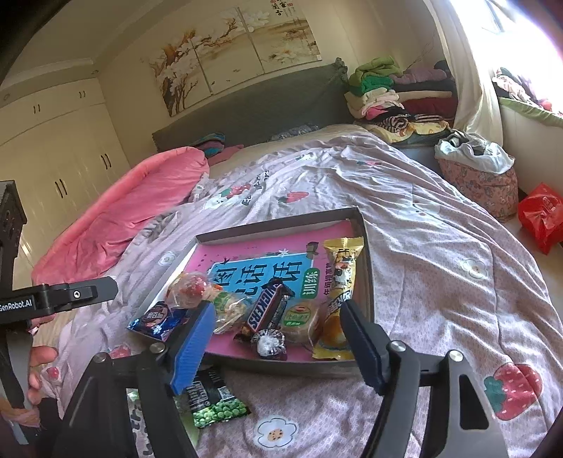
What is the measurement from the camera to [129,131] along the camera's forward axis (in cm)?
208.4

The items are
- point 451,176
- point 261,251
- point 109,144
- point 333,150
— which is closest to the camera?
point 261,251

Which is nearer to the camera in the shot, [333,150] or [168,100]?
[333,150]

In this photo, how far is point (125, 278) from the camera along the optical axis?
409mm

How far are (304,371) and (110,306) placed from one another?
1.392ft

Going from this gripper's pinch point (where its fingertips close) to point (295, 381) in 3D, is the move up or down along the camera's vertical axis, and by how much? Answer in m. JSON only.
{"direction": "down", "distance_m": 0.083}

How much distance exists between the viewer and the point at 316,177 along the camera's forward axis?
0.56 meters

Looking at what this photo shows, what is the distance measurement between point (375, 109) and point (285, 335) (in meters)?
1.59

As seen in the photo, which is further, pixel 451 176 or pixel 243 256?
pixel 451 176

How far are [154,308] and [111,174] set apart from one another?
2898 millimetres

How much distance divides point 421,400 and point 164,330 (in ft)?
0.91

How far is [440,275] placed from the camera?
0.18 m

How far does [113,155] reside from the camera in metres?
2.10

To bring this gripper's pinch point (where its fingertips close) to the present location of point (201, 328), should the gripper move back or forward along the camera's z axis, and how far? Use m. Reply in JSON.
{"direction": "back", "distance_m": 0.035}

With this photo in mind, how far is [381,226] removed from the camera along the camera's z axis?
0.952 ft

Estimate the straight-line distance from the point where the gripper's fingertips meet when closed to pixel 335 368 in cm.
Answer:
6.9

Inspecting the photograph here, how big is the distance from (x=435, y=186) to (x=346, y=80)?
1828mm

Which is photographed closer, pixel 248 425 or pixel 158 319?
pixel 248 425

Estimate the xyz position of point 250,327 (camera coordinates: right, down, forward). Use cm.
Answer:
(-2.8, 7.9, 19.9)

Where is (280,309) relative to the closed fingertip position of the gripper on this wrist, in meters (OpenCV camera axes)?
(0.000, 0.025, 0.076)

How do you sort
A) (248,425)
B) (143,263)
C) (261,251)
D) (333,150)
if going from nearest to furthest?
1. (248,425)
2. (261,251)
3. (143,263)
4. (333,150)

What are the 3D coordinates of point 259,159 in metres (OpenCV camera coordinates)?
(-0.084, -0.382, 0.898)

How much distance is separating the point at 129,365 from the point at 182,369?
2.4 cm

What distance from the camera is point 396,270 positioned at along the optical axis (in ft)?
0.72

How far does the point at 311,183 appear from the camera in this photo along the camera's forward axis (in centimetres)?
53.8

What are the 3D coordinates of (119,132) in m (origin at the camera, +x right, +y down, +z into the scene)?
(-2.220, -1.584, 2.088)

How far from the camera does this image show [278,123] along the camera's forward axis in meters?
1.82
